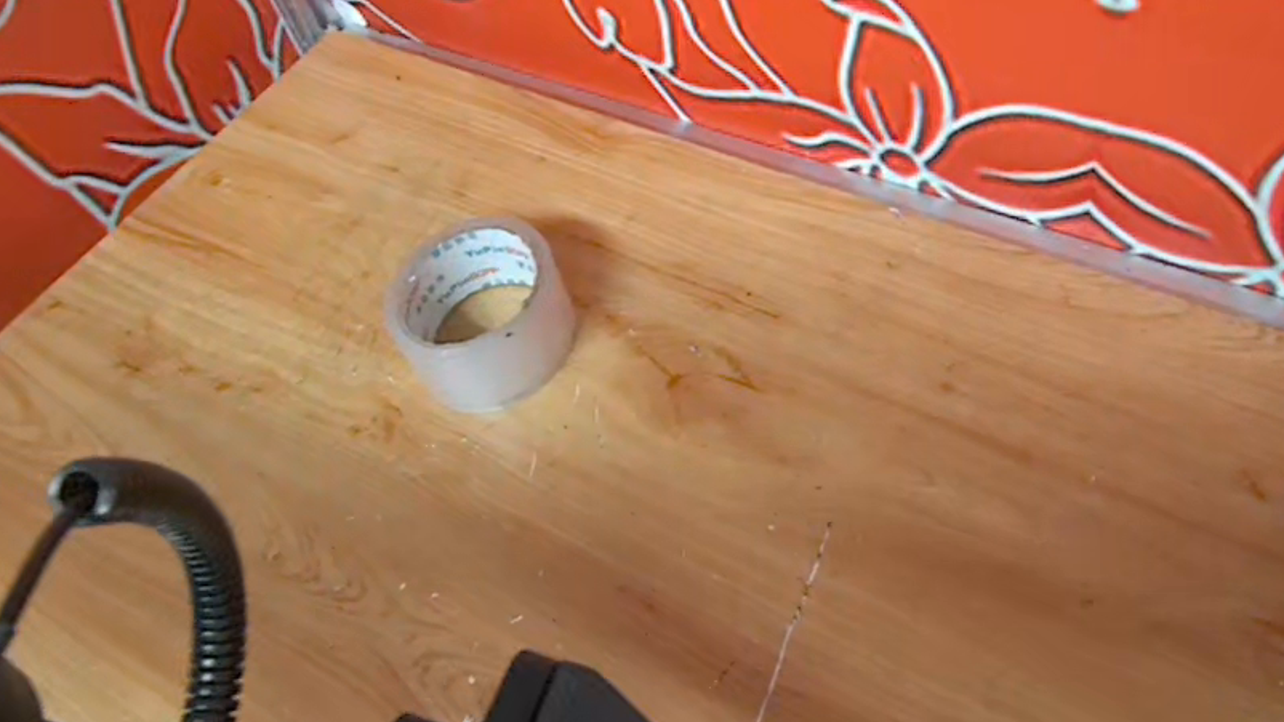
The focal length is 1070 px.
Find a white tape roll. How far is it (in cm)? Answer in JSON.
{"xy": [493, 369], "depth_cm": 56.6}
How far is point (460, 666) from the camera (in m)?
0.497
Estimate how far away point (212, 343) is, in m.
0.648
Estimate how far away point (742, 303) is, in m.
0.605
